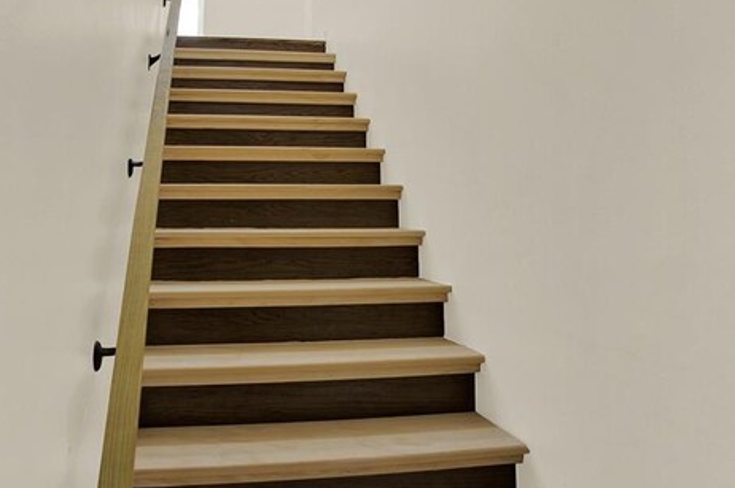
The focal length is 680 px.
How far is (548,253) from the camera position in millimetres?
1645

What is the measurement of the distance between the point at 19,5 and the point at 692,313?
1.10 meters

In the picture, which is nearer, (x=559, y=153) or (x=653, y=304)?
(x=653, y=304)

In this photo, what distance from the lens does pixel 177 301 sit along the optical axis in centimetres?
215

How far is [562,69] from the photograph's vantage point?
5.23 feet

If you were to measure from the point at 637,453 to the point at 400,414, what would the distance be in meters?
0.84

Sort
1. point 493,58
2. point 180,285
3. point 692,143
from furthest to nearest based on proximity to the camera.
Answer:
point 180,285
point 493,58
point 692,143

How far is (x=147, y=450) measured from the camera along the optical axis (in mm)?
1705

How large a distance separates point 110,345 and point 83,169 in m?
0.59

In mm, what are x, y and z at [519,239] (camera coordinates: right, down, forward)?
(403, -13, 1805)

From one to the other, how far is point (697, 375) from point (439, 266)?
134 centimetres

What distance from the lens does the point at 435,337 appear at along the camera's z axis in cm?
233

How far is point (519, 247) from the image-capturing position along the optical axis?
1805 mm

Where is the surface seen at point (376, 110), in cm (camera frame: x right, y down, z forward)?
(4, -65, 331)

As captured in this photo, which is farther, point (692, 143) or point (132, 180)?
point (132, 180)

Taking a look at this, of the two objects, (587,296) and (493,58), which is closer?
(587,296)

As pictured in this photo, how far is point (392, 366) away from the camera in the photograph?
1.96m

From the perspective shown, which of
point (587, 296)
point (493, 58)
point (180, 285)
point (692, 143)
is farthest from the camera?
point (180, 285)

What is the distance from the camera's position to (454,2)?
2287 mm

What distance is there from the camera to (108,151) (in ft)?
5.29

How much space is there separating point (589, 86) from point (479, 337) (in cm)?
87

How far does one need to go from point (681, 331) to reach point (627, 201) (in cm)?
29

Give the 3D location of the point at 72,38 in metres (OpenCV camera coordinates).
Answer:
(-0.49, -0.34, 1.14)
